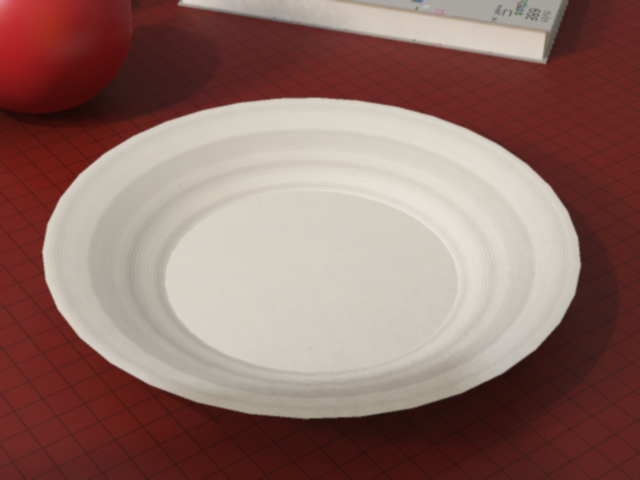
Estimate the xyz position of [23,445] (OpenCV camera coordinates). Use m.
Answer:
(-0.084, 0.058, 0.354)

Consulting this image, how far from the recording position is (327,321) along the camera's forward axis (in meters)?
0.393

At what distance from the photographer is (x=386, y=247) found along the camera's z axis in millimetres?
425

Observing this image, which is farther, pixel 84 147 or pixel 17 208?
pixel 84 147

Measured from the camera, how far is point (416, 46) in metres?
0.552

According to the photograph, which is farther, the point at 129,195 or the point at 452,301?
the point at 129,195

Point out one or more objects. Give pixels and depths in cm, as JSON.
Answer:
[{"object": "plate", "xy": [311, 258], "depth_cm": 41.9}]

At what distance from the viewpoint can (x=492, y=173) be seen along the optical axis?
43.9 cm

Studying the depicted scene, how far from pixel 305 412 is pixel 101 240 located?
0.359 ft

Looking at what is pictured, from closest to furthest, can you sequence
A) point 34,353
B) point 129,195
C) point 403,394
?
1. point 403,394
2. point 34,353
3. point 129,195

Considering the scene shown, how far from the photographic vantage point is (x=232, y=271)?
16.26 inches

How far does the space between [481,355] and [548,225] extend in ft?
0.223

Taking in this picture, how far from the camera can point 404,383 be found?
0.356 m

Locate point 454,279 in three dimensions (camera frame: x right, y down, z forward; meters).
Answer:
(0.044, 0.013, 0.412)

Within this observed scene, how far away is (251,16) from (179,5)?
0.036m

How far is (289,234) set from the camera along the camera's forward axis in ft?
1.411

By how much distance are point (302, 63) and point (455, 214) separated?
13.5cm

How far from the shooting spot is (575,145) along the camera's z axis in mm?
488
